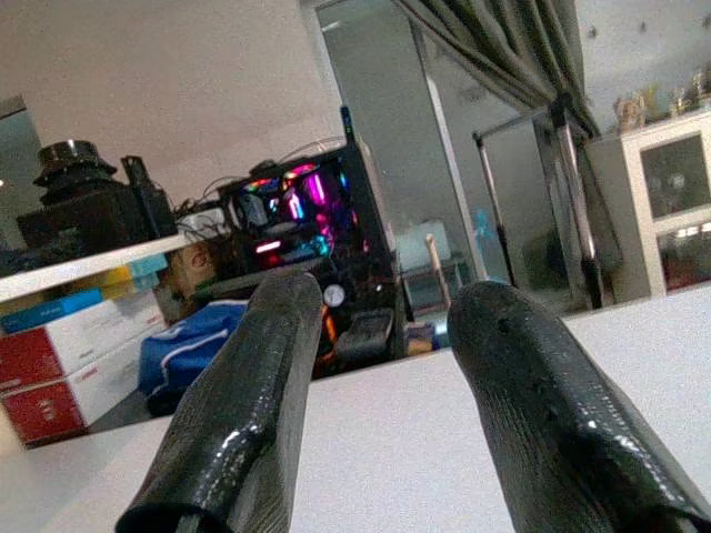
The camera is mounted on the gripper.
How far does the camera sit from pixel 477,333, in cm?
The camera sees pixel 477,333 at a depth of 8.7 cm.
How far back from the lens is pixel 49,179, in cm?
Pixel 49,179 has a depth from the camera of 100.9 cm.
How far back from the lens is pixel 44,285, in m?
The z-distance from the camera to pixel 44,285 is 0.779 m.
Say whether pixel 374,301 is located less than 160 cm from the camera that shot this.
yes
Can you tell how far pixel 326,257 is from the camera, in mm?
Pixel 326,257 is at a depth of 1175 mm.
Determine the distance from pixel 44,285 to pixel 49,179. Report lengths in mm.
The Euclidean distance from pixel 44,285 to pixel 49,179 measures 359 mm.
